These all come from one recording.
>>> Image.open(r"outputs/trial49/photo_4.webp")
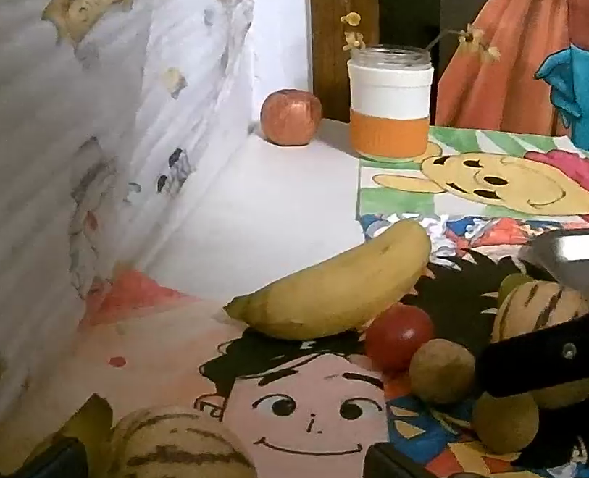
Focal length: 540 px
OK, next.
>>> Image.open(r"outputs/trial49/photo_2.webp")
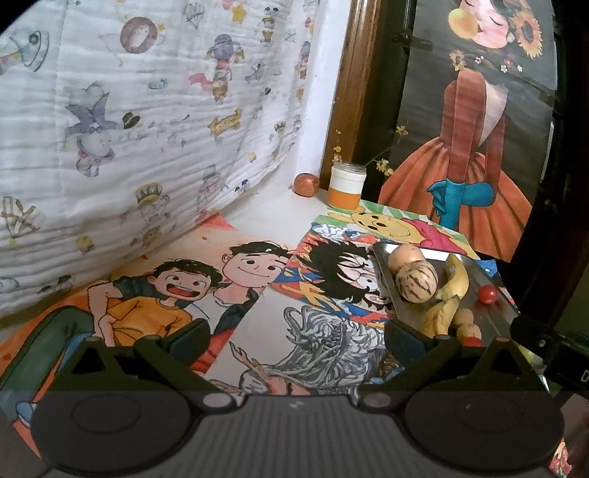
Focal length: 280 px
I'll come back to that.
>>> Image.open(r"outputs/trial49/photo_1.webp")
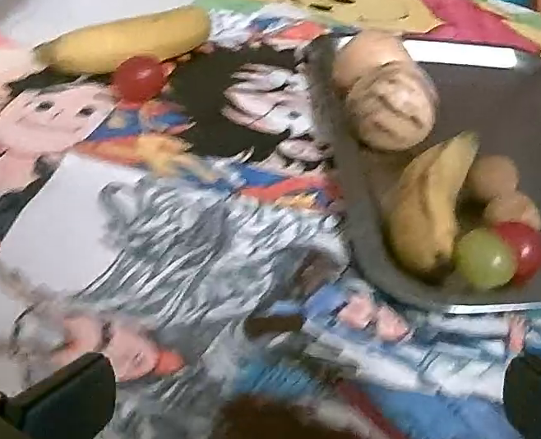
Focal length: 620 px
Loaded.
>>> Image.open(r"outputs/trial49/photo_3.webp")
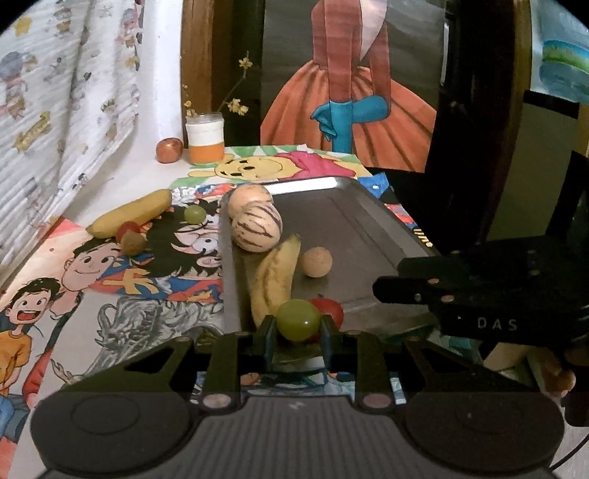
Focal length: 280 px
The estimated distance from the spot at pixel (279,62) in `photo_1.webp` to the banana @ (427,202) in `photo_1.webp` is 0.216 m.
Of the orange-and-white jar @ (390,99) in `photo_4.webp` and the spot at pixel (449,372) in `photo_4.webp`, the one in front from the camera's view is the spot at pixel (449,372) in `photo_4.webp`.
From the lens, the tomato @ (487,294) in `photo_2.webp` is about 0.314 m away.
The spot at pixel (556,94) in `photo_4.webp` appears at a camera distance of 0.763 m.
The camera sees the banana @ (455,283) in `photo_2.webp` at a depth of 0.314 m.
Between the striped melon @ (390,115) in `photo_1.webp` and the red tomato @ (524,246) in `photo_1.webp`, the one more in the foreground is the red tomato.
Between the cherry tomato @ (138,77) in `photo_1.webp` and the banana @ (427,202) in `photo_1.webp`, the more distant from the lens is the cherry tomato.
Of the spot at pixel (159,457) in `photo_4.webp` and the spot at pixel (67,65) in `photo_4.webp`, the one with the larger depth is the spot at pixel (67,65) in `photo_4.webp`.
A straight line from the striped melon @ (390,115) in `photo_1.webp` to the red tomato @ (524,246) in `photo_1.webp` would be 0.112 m long.
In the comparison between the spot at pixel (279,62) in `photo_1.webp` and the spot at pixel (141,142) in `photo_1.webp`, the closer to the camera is the spot at pixel (141,142) in `photo_1.webp`.
